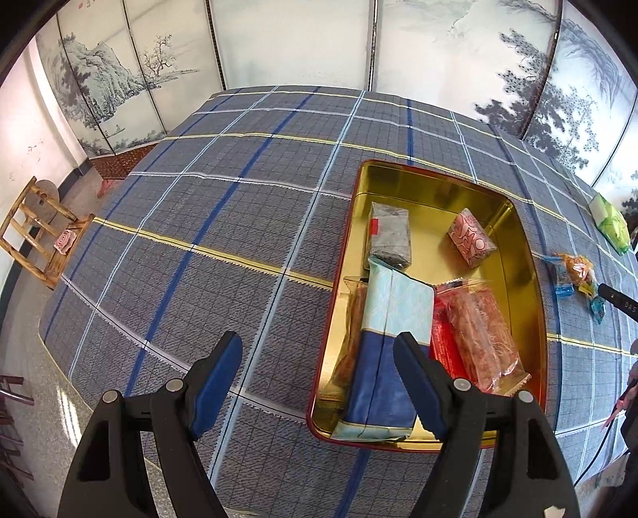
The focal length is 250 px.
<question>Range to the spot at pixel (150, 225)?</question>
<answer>0.252 m.</answer>
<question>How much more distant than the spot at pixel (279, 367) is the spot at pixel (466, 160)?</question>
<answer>0.135 m.</answer>
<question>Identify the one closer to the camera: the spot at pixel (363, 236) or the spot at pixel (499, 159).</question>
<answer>The spot at pixel (363, 236).</answer>
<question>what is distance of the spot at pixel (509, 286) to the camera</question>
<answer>0.196 m.</answer>
